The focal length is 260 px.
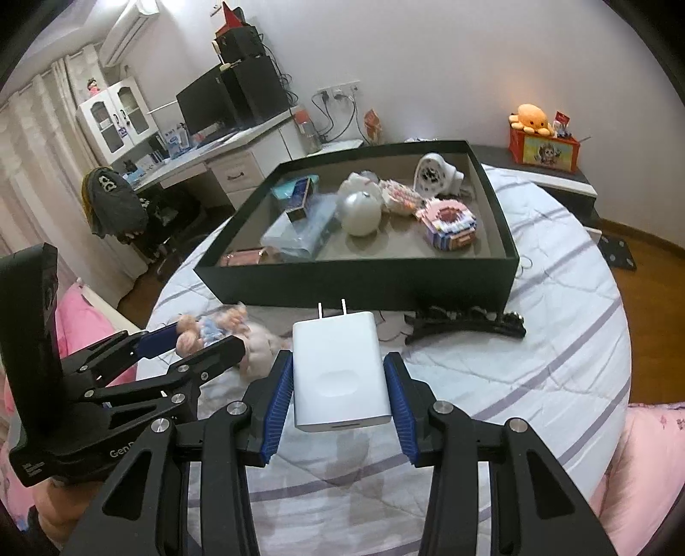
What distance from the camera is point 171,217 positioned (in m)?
1.575

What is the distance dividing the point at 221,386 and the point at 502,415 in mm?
217

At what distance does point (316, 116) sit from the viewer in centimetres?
126.5

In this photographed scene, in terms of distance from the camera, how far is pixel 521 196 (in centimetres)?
25.2

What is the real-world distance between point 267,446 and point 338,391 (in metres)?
0.041

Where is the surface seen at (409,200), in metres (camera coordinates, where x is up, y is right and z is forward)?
(0.098, 0.076, 0.259)

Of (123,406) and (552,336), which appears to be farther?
(552,336)

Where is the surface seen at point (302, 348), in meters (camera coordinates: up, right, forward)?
(-0.025, -0.016, 0.117)

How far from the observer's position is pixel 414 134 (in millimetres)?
1171

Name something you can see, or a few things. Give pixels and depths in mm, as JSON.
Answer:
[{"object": "black hair clip", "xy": [467, 325], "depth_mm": 175}, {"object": "white plug-in charger", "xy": [338, 368], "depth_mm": 108}]

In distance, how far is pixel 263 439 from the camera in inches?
2.69

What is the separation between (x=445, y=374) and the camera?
0.162 meters

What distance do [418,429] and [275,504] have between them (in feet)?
0.436

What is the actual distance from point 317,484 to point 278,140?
1.370 metres

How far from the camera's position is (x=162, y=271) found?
1.858m

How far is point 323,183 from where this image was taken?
37.7 centimetres

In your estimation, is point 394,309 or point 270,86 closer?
point 394,309
